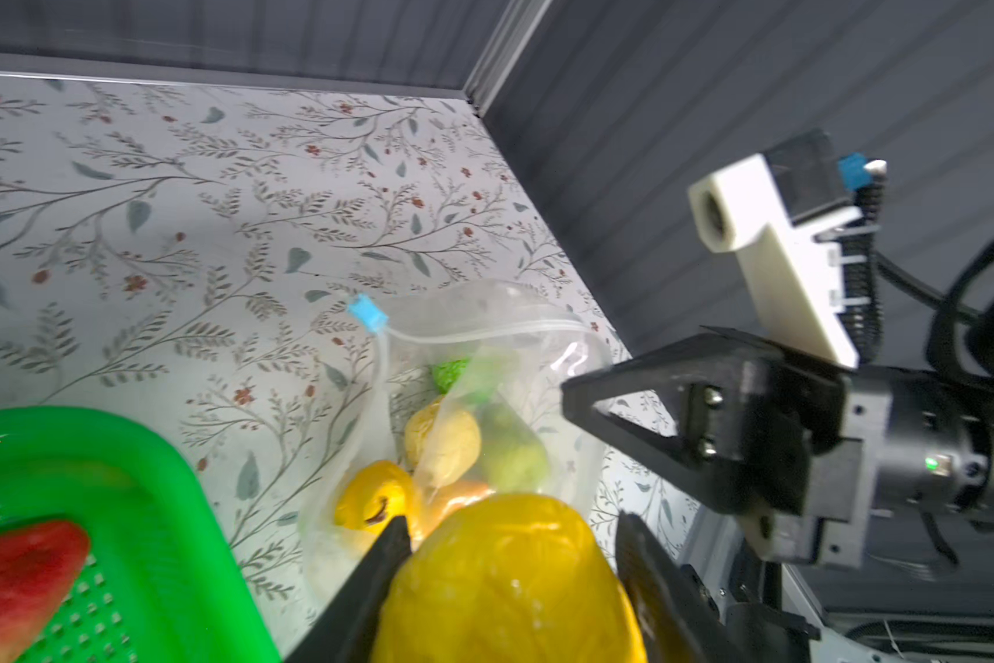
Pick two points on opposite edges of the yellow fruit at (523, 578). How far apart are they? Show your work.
True size ≈ 4.3 cm
Opposite edges: (395, 578), (617, 578)
Size in the image = 617 - 395 = 222 px
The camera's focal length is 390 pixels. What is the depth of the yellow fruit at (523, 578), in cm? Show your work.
Distance from the camera = focal length × true size / size in the image = 390 × 4.3 / 222 = 7.6 cm
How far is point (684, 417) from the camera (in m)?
0.189
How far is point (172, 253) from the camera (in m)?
0.325
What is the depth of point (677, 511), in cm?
53.1
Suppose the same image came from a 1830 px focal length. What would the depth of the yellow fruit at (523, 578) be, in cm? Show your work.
Distance from the camera = focal length × true size / size in the image = 1830 × 4.3 / 222 = 35.4 cm
